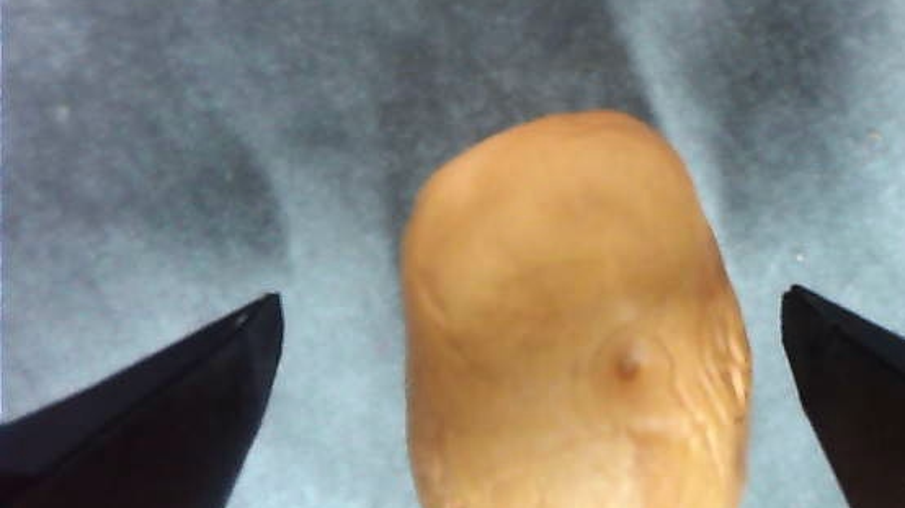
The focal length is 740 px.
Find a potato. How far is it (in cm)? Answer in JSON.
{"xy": [579, 366], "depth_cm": 10.0}
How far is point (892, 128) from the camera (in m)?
0.16
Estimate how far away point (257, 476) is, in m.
0.16
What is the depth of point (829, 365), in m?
0.12
